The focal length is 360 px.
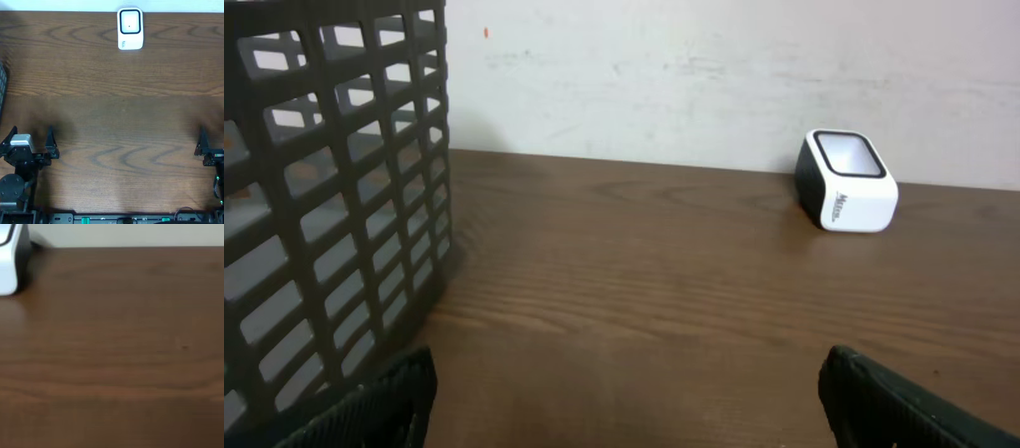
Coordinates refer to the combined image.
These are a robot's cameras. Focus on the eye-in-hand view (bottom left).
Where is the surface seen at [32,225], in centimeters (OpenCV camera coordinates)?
(-13.0, -18.3, 59.5)

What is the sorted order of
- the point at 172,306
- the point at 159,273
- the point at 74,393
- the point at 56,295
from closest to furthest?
the point at 74,393 < the point at 172,306 < the point at 56,295 < the point at 159,273

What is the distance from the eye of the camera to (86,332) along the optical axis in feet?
1.385

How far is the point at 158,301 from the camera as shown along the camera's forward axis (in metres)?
0.464

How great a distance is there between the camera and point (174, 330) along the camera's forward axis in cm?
41.1

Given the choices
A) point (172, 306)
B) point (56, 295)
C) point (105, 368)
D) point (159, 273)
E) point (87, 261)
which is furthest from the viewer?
point (87, 261)

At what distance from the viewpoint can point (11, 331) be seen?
43.3cm

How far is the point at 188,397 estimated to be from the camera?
329 mm

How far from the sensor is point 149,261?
566 mm

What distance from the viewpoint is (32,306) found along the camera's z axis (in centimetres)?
47.5

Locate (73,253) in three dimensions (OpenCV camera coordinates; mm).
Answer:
(-64, -141, 607)

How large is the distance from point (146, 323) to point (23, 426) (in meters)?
0.181

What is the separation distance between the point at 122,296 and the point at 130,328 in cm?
7.4

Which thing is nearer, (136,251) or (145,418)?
(145,418)

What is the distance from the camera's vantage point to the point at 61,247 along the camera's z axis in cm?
62.1

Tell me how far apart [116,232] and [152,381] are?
1.066ft

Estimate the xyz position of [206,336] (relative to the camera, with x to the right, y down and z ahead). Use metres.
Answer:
(0.108, 0.000, 0.398)

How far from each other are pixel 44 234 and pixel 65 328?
243 mm

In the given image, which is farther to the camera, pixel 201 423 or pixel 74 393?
pixel 74 393

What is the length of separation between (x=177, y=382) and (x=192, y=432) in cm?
6.0

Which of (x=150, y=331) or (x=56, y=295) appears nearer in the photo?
(x=150, y=331)

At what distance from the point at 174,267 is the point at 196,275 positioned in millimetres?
41

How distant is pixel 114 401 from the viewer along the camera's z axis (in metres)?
0.334
